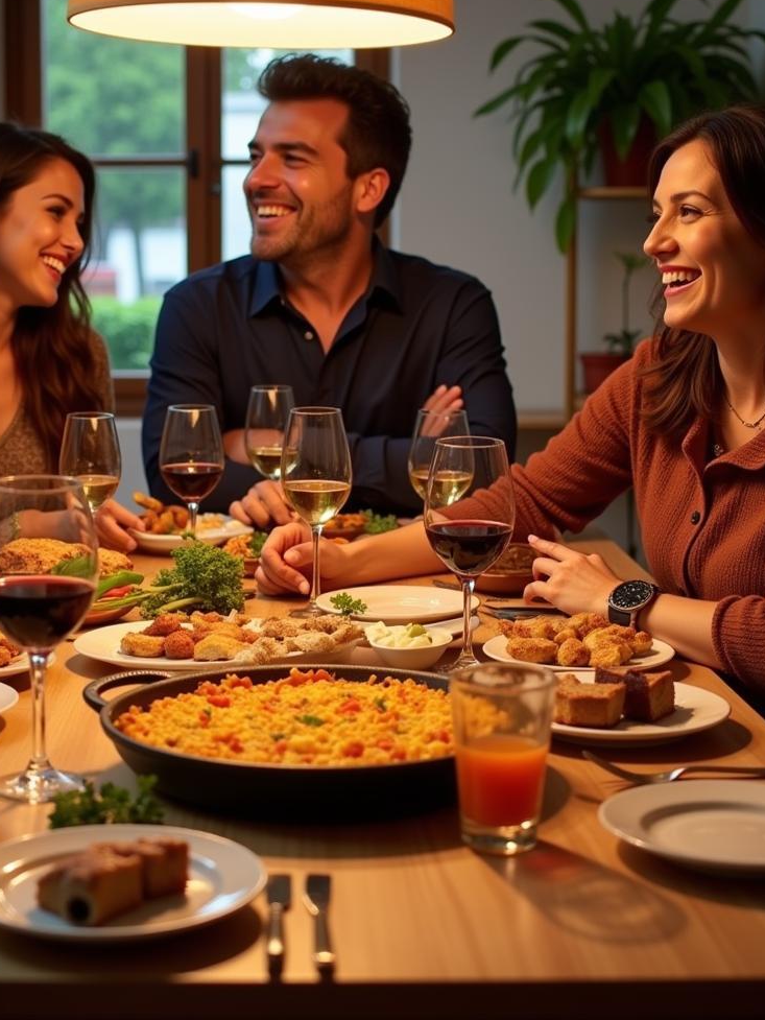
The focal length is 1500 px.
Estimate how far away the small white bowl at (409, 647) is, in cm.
166.8
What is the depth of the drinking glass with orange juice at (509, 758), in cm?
116.2
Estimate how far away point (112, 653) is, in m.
1.689
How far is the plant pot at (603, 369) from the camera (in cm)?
523.0
